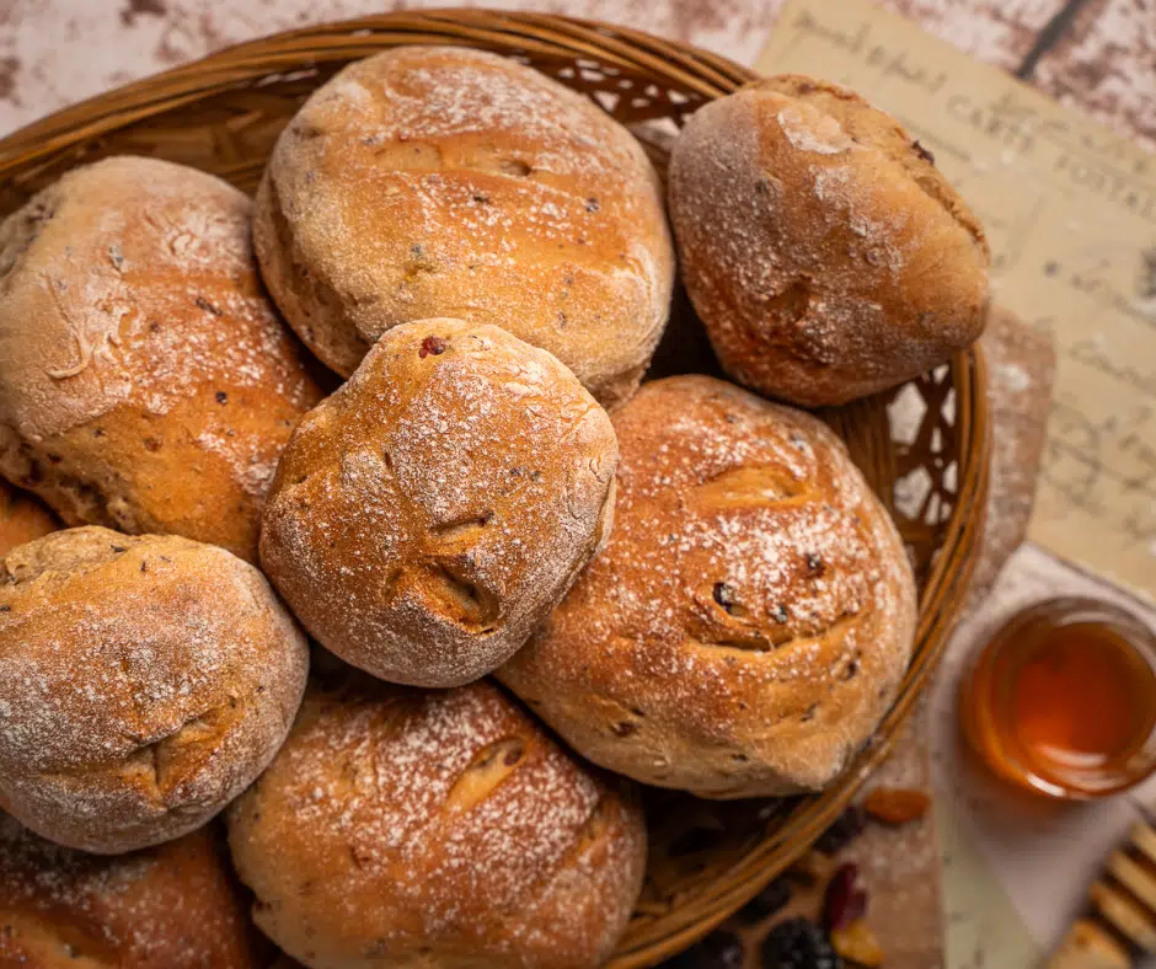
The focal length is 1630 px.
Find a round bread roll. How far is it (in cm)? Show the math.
Pixel: (727, 605)
Edge pixels: (683, 786), (775, 406)
Size in the image = √((775 - 683)² + (786 - 406)²) = 391 px
Real size ≈ 7.7 cm
Depth = focal length × real size / size in the image = 1630 × 7.7 / 391 = 32.1 cm
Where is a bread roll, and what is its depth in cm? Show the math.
Pixel: (467, 213)
Edge pixels: (268, 165), (670, 264)
Size in the image = √((670 - 268)² + (264 - 165)²) = 414 px
Real size ≈ 8.0 cm
Depth = focal length × real size / size in the image = 1630 × 8.0 / 414 = 31.5 cm
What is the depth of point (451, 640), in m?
0.29
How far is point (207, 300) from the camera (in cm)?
32.0
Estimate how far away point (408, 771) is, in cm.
32.1
